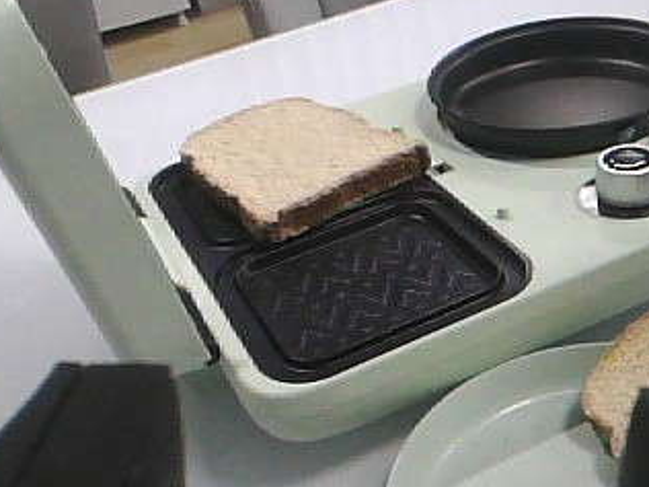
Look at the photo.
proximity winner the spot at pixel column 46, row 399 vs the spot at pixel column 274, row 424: The spot at pixel column 46, row 399
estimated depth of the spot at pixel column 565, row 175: 52.8 centimeters
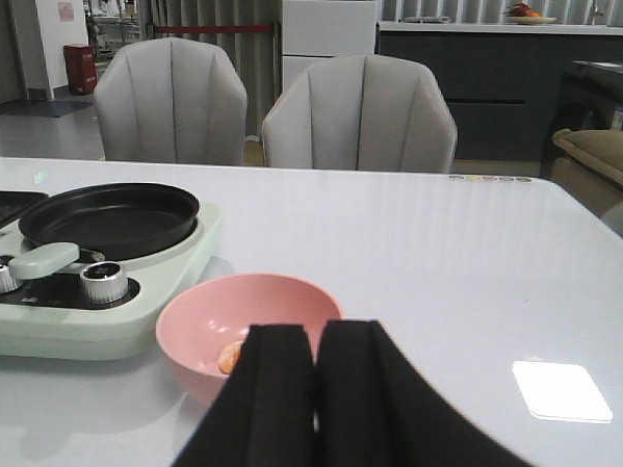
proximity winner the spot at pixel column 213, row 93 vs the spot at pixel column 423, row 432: The spot at pixel column 423, row 432
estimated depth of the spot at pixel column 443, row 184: 84.7 centimeters
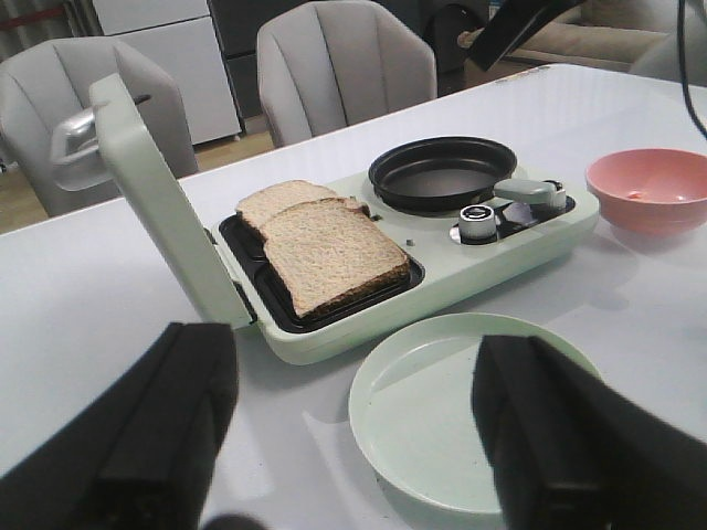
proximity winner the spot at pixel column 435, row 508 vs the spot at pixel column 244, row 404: The spot at pixel column 435, row 508
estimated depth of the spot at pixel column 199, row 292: 35.7 centimeters
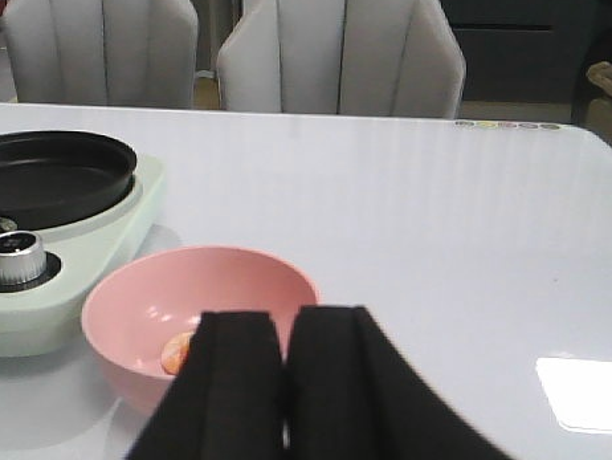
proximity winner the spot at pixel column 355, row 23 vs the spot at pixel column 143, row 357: The spot at pixel column 143, row 357
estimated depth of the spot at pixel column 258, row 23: 127.6 centimeters
